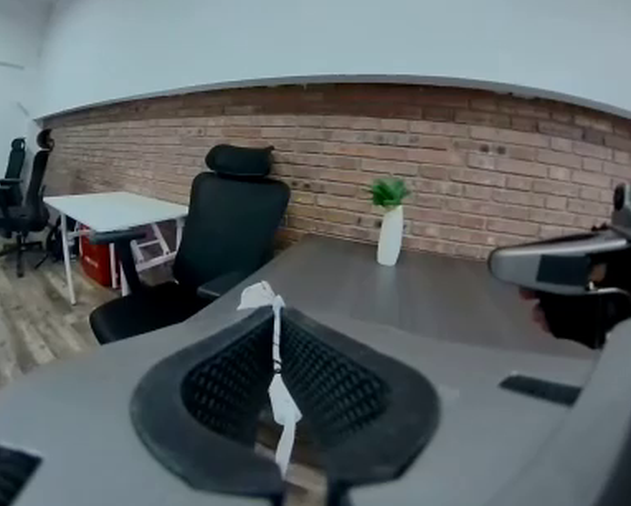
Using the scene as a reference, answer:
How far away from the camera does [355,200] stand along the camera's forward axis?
1.073 meters

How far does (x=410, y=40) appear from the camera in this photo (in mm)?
696

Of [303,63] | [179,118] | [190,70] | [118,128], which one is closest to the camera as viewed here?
[303,63]

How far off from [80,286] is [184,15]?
2103mm

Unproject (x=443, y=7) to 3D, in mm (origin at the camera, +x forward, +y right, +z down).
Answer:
(616, 539, -865)

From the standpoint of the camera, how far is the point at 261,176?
102.2cm

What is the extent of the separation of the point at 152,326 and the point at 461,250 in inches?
48.46

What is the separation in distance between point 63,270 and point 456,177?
2.879 metres

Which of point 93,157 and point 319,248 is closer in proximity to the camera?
point 319,248

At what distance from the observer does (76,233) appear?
47.76 inches

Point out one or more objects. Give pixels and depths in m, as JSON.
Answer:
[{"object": "white vase", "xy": [389, 237], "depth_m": 0.851}, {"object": "brick wall", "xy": [488, 169], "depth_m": 0.896}]

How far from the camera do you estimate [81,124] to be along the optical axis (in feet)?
5.014

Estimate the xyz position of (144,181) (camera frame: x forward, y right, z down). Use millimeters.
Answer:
(1411, -1169, -446)

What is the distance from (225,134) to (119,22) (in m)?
1.408

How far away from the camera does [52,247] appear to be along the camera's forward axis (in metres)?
1.693

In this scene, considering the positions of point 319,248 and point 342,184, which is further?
point 342,184

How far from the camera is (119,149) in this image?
4.669ft

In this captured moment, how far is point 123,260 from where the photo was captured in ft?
2.861
